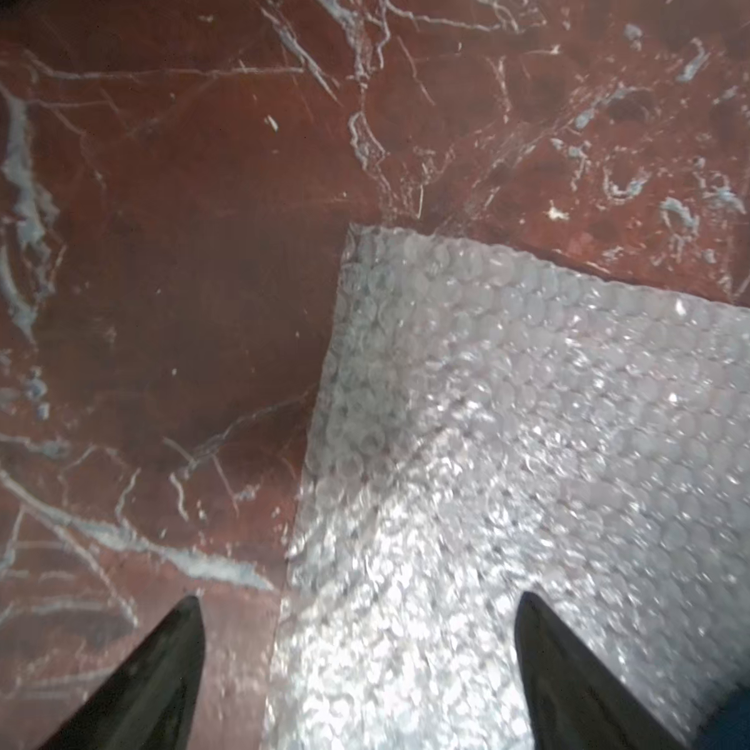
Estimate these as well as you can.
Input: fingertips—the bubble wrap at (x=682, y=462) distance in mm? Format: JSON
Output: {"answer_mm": 139}
